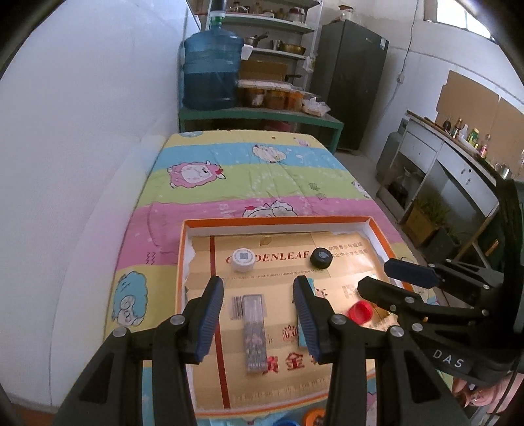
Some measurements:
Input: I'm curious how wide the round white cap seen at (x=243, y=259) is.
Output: 1.2 in
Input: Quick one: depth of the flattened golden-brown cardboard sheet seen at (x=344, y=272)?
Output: 10.1 in
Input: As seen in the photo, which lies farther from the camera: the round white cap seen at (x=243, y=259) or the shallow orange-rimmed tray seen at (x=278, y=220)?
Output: the shallow orange-rimmed tray
